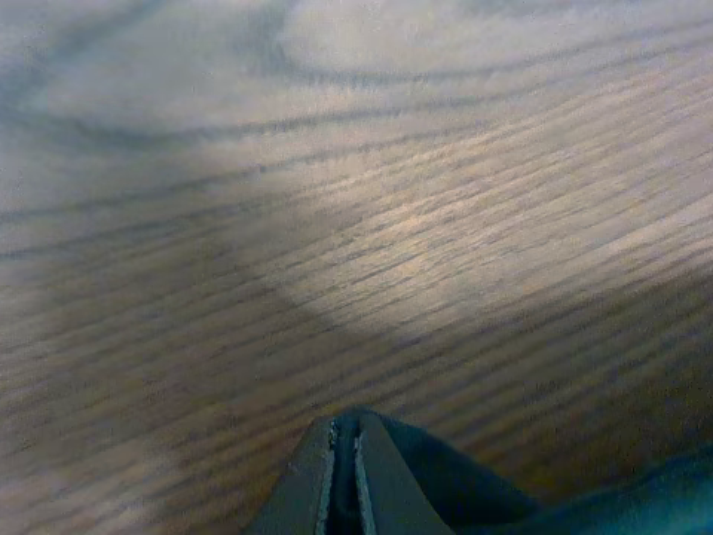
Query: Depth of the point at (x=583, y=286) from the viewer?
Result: 19 centimeters
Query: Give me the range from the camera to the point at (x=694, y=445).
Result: 18 centimeters
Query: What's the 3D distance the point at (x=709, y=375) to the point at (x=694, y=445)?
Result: 3 centimeters
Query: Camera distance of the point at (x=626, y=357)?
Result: 18 centimeters
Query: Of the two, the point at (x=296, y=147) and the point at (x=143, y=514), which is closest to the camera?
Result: The point at (x=143, y=514)
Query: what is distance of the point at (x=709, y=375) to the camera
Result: 19 centimeters
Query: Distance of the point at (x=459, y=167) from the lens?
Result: 19 centimeters
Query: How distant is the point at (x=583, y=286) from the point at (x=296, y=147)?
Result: 12 centimeters
